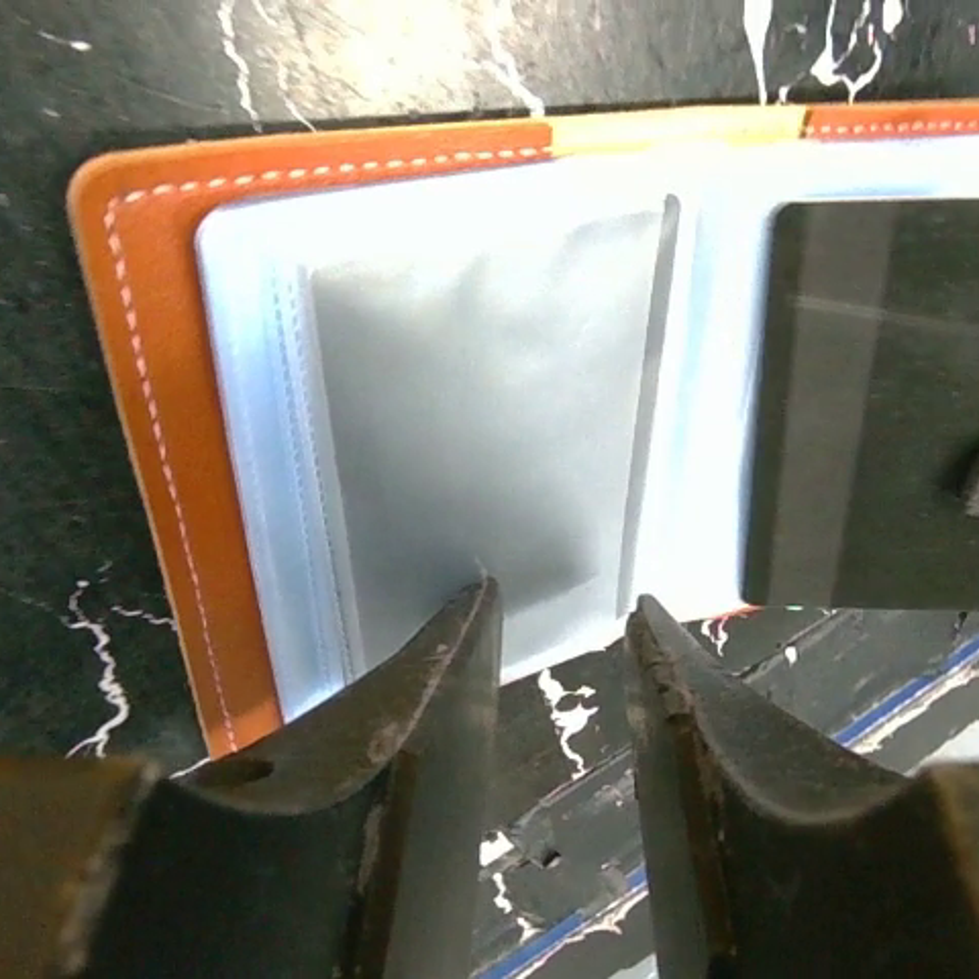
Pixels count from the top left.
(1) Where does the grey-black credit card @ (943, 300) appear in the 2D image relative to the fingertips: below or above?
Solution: Above.
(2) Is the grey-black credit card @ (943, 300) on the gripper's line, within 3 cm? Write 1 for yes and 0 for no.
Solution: 0
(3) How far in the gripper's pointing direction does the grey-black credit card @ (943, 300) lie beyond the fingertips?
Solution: 1.2 in.
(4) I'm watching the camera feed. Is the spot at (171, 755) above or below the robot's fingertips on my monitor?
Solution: Below.
